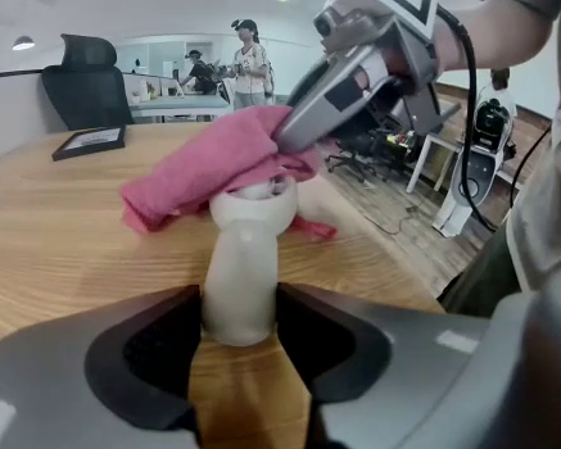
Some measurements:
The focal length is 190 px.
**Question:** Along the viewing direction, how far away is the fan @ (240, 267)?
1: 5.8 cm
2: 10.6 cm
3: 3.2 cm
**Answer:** 2

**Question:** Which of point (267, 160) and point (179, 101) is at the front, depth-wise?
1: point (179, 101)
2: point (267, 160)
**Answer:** 2

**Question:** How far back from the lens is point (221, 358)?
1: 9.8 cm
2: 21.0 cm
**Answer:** 1

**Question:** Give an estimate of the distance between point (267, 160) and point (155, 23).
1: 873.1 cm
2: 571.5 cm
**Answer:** 2

